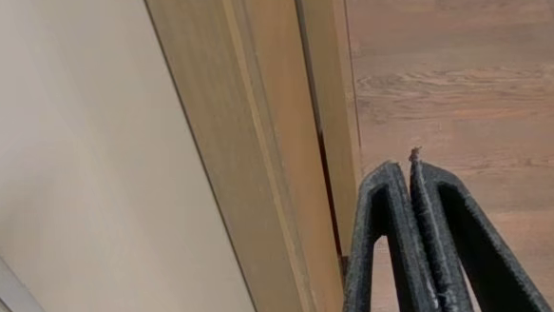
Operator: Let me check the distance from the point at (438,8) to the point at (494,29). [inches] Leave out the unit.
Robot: 7.6
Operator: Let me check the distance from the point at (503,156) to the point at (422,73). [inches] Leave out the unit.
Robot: 14.2
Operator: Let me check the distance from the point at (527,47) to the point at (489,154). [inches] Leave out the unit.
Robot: 17.2
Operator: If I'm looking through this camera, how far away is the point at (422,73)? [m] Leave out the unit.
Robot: 1.600
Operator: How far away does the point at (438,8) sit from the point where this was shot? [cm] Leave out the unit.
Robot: 181.3
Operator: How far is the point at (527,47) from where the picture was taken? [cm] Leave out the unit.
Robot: 161.4
